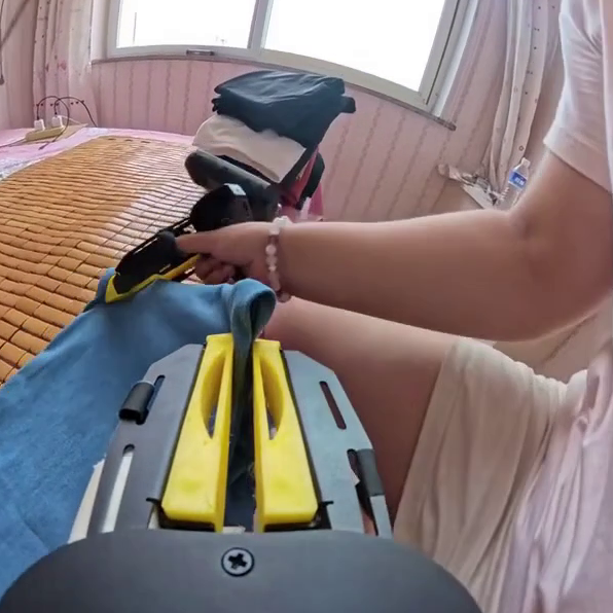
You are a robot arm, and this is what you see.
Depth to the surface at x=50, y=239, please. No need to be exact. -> Roughly 42 cm.
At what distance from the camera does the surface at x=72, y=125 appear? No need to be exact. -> 106 cm, roughly.
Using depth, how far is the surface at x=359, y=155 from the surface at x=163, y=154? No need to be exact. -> My estimate is 123 cm.
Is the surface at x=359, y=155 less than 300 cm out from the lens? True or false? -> true
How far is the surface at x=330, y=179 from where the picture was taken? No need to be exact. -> The depth is 181 cm.
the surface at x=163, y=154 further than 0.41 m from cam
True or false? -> true
